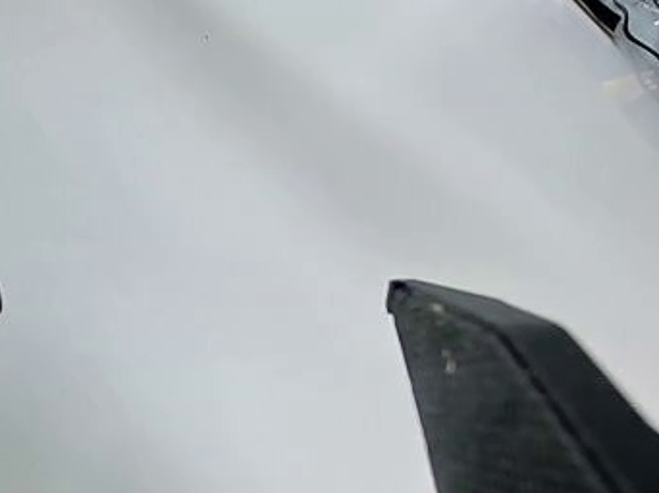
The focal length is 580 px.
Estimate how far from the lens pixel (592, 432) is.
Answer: 6.1 cm
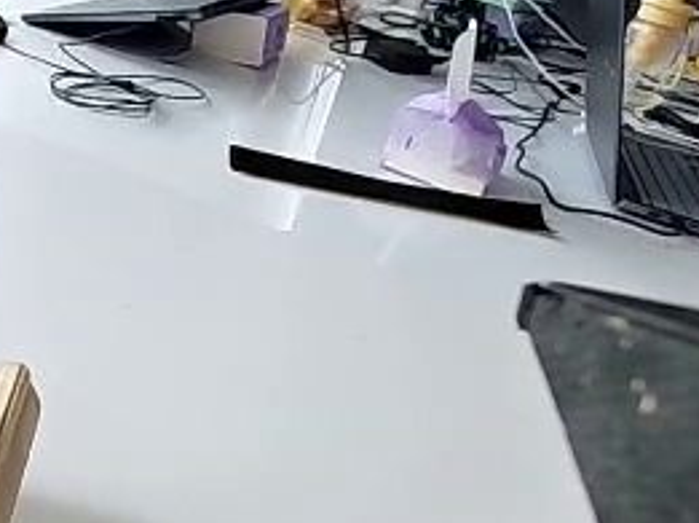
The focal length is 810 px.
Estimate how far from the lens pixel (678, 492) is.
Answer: 7.7 cm
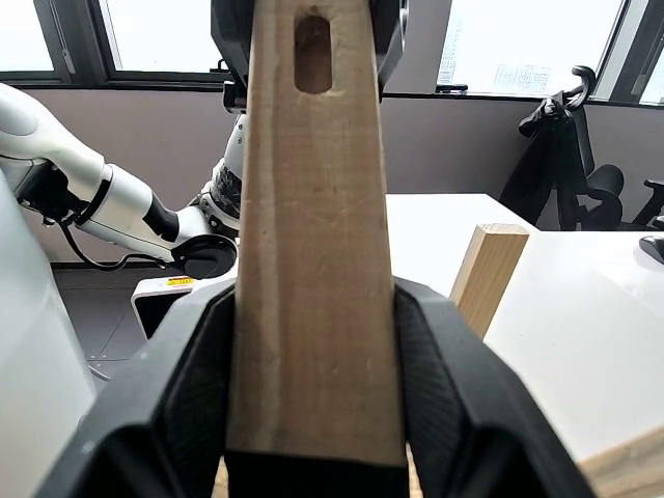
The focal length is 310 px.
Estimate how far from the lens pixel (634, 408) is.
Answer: 36.3 cm
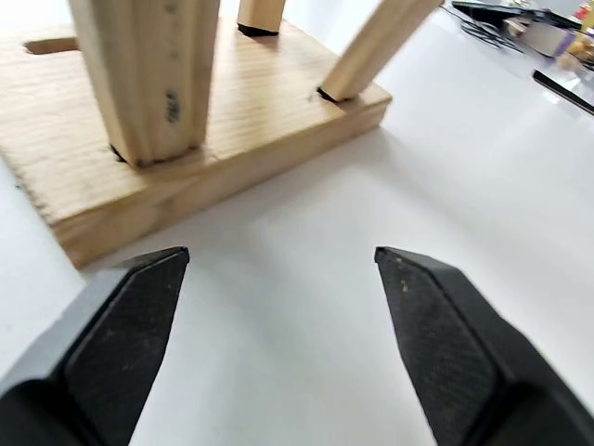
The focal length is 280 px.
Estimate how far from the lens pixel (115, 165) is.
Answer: 11.0 cm
